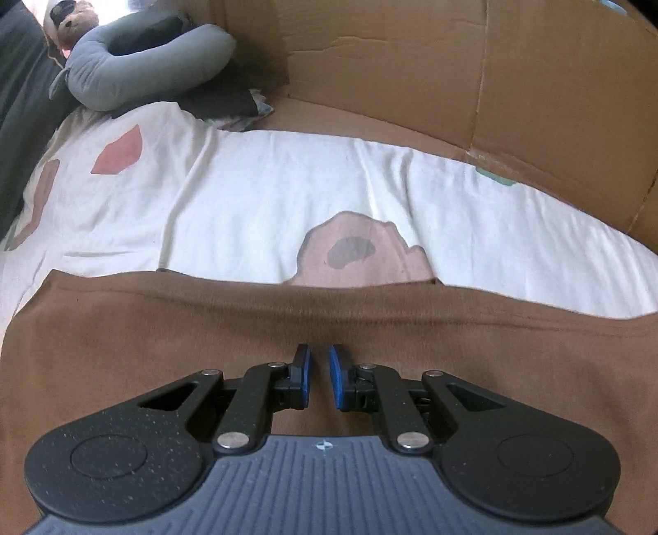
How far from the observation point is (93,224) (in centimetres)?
24.6

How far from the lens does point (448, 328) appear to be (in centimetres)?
14.8

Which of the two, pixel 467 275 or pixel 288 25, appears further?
pixel 288 25

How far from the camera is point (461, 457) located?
5.0 centimetres

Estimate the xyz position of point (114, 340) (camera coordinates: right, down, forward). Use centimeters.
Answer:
(-14.6, 3.8, 16.5)

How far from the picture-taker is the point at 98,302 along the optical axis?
18.1cm

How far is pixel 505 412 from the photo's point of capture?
6.3 centimetres

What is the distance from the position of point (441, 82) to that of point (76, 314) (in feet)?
1.40

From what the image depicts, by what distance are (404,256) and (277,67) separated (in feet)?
1.44

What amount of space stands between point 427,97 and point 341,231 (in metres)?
0.24

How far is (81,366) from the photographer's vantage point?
0.511ft

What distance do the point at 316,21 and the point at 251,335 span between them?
16.75 inches

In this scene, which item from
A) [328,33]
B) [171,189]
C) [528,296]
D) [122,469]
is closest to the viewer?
[122,469]

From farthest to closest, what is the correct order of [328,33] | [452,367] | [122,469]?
[328,33] > [452,367] > [122,469]

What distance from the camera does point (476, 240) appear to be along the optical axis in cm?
20.3

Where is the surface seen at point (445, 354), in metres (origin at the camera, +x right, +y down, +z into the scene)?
(0.056, 0.036, 0.144)

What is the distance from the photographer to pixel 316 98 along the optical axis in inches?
16.76

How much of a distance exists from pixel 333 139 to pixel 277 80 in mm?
263

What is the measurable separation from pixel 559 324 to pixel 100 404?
293mm

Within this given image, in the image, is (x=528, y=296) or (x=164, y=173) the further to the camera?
(x=164, y=173)

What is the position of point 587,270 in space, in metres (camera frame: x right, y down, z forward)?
(0.204, -0.010, 0.183)

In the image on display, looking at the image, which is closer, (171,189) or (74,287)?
(74,287)

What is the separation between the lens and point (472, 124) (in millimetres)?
291
